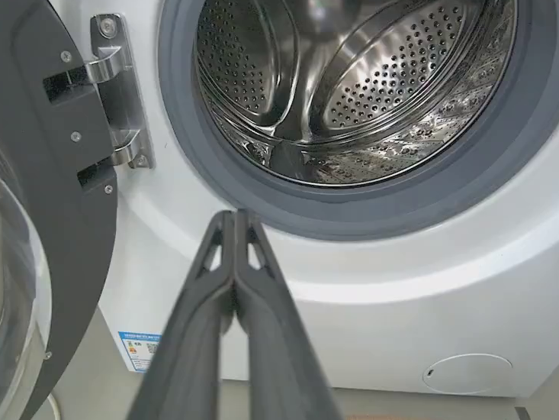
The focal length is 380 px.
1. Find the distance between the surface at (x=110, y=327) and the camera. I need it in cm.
50.7 centimetres
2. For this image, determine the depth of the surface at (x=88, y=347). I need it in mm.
637 millimetres
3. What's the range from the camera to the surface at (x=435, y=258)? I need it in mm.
425 millimetres
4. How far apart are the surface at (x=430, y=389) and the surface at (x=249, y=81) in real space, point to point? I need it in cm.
50.5 centimetres
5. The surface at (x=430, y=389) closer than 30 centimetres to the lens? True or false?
false
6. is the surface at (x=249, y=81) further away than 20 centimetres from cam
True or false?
true
